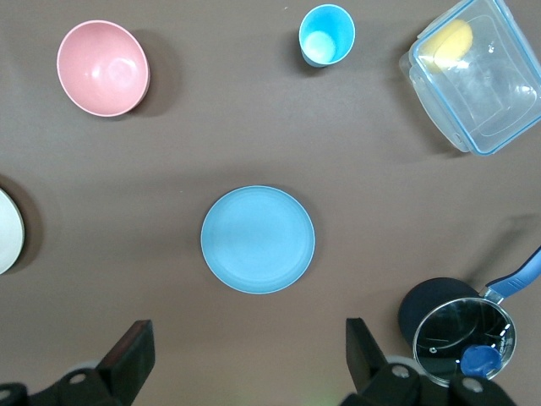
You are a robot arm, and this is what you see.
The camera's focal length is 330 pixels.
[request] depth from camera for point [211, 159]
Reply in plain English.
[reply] In this image, the depth of point [211, 159] is roughly 568 millimeters.
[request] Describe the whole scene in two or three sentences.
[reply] Several kitchen items are spread out on a plain greyish-brown surface, including a pink bowl, a blue cup, a blue plate and a dark pot with a glass lid. A clear container with something yellow inside sits at the top right, and part of a white round item shows at the left edge. Two black gripper fingers reach in from the bottom.
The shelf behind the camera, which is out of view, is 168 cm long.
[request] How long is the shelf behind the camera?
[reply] 168 cm
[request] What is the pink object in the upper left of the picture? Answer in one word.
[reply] Bowl
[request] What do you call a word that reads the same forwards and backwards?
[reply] A palindrome
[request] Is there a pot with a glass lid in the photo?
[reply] Yes, there is.
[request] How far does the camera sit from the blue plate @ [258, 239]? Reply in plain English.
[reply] The blue plate @ [258, 239] sits 594 millimeters from the camera.
